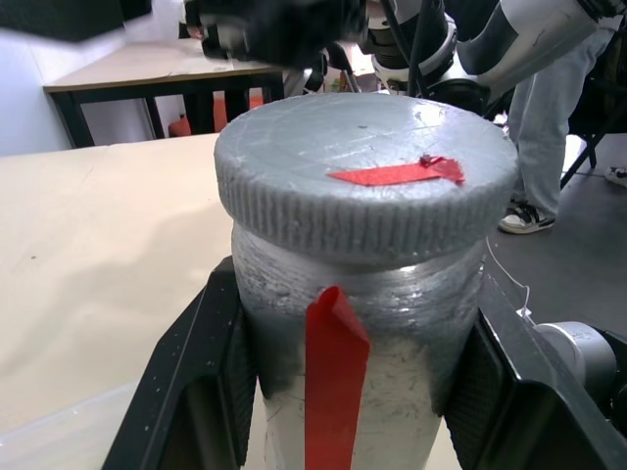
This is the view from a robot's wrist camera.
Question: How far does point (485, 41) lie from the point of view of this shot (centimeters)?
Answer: 32.3 cm.

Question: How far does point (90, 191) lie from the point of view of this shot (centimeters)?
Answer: 49.2 cm.

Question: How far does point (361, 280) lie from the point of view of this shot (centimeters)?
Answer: 5.6 cm.

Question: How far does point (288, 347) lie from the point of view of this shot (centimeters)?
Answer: 6.5 cm.

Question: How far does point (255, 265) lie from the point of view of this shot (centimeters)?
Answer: 6.2 cm.

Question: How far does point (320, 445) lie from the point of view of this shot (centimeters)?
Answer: 7.1 cm.

